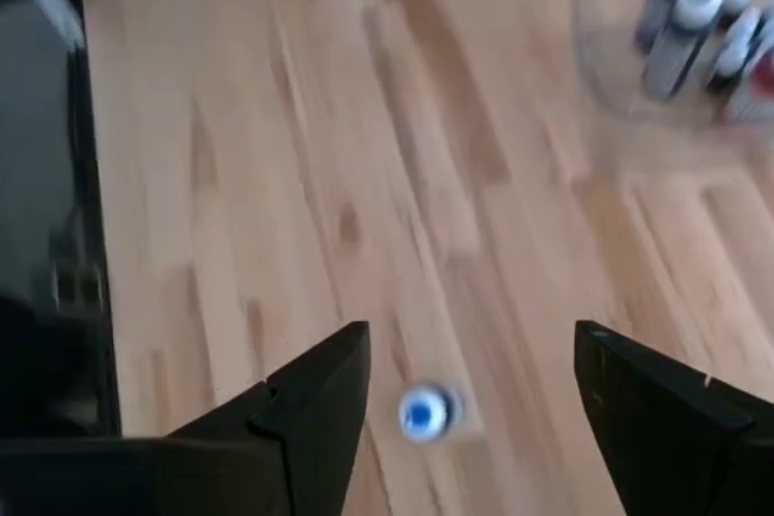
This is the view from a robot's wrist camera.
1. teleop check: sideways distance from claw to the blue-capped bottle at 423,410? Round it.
Roughly 2 cm left.
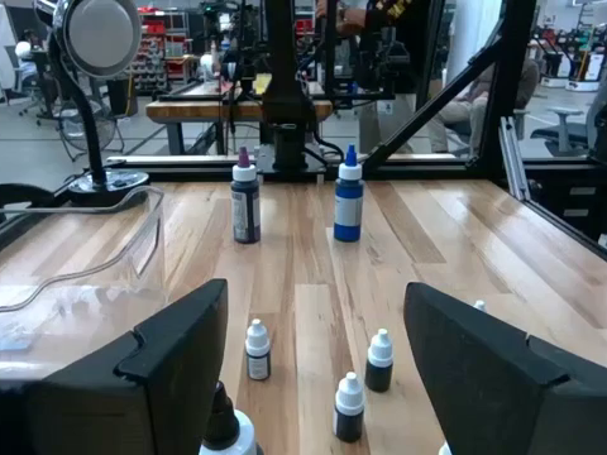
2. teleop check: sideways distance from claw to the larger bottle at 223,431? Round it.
Roughly 4 cm left.
